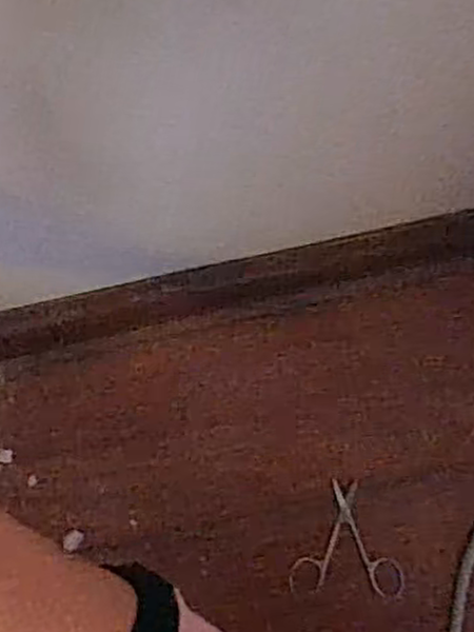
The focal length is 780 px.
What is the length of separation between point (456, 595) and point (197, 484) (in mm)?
178

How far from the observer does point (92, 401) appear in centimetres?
51.9

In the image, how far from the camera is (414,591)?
489mm

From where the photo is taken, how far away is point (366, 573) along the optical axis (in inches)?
19.52

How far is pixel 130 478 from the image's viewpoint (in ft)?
1.71

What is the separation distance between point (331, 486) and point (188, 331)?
13.7cm

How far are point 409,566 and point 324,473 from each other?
3.02 inches

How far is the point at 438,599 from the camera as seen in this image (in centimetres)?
48.6

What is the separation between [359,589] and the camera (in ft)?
1.62

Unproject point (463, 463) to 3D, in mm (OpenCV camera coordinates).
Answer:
(145, 95, 497)

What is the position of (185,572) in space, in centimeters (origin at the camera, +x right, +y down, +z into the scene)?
(-3.3, 16.8, 51.3)

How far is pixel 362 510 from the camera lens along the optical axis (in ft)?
1.67

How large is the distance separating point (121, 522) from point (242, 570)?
85 mm

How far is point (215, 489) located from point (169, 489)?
31 millimetres

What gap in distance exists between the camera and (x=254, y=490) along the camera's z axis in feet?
1.69

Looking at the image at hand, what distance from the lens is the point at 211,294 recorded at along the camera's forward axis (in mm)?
509

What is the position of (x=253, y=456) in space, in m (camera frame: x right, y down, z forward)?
(0.011, 0.093, 0.519)

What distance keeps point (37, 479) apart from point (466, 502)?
277mm
